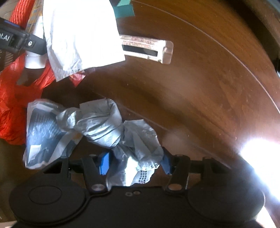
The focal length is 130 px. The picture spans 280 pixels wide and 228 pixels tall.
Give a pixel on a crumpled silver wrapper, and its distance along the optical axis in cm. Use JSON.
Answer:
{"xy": [98, 126], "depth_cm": 11.9}

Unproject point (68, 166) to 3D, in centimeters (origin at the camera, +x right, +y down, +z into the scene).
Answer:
(-4.7, 3.1, 7.5)

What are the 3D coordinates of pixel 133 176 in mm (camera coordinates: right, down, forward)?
(-6, 57, 123)

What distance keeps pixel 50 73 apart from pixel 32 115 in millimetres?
63

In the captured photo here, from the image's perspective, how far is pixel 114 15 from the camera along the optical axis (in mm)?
116

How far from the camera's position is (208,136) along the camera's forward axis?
0.171 m

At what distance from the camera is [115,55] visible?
0.135 metres

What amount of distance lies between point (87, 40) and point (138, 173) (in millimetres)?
151

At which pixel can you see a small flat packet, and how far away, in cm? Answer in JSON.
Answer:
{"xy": [146, 47], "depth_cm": 14.4}

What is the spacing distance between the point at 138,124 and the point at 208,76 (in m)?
0.116

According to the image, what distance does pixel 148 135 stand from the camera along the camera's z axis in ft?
0.422

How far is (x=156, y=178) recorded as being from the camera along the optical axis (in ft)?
0.621

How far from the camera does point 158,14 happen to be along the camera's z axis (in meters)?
0.134

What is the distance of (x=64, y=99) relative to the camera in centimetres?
17.0

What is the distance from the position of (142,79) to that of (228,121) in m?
0.143

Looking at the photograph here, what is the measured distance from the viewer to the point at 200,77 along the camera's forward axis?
15.3 cm

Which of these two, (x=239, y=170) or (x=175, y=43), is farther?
(x=239, y=170)

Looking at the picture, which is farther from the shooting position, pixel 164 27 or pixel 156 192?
pixel 164 27

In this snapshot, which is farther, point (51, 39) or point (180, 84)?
point (180, 84)
